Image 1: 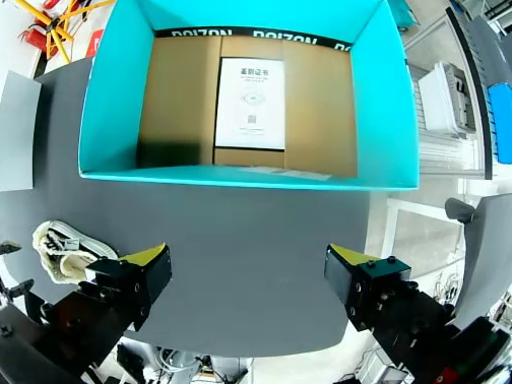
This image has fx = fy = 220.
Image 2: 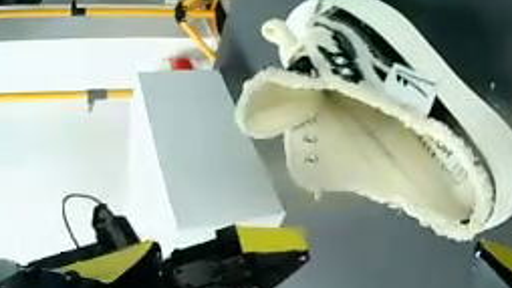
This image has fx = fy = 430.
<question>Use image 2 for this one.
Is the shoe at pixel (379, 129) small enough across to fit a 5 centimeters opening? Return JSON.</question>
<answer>{"estimate": false}</answer>
